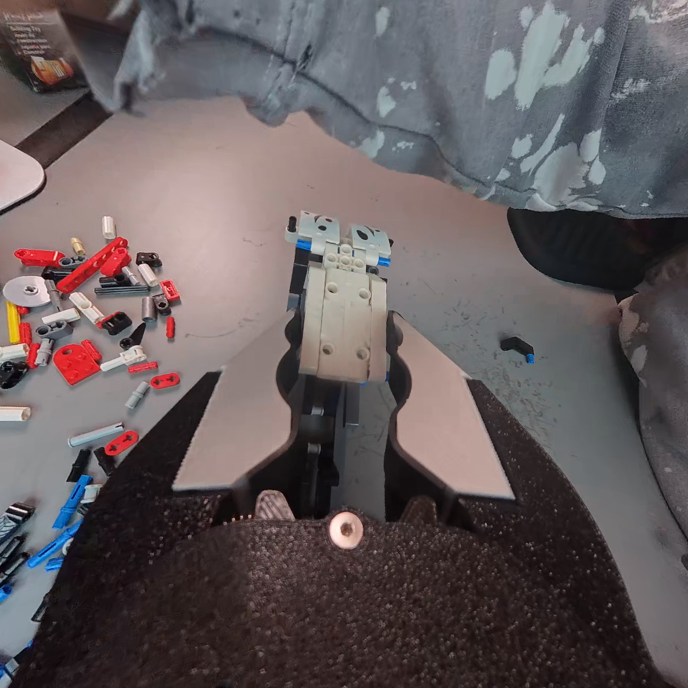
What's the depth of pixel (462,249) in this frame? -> The camera is 322 mm from pixel (462,249).
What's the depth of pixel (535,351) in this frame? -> The camera is 282 mm from pixel (535,351).
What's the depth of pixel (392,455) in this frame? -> The camera is 73 mm from pixel (392,455).
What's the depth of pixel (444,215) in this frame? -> The camera is 340 mm from pixel (444,215).
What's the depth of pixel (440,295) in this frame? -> The camera is 282 mm from pixel (440,295).
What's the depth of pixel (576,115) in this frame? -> The camera is 131 mm from pixel (576,115).
